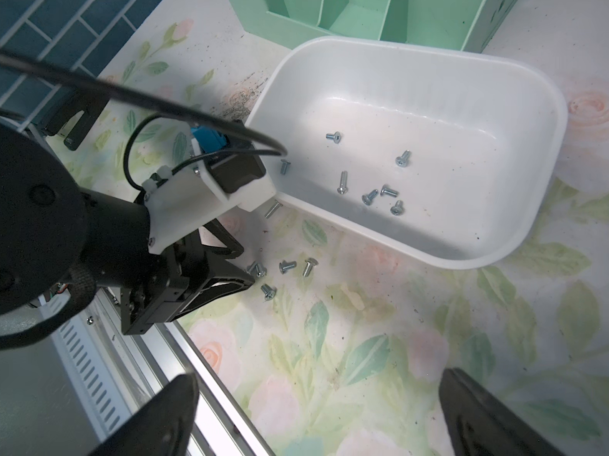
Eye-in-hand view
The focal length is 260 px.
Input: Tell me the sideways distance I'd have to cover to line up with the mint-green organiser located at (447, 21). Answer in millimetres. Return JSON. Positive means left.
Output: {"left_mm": -137}
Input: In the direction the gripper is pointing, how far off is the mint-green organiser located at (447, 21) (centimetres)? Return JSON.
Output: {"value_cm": 26.4}
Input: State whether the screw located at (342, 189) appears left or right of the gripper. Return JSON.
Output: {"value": "right"}
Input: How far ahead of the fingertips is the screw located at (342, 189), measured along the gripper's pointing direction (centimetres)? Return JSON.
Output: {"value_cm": 20.4}
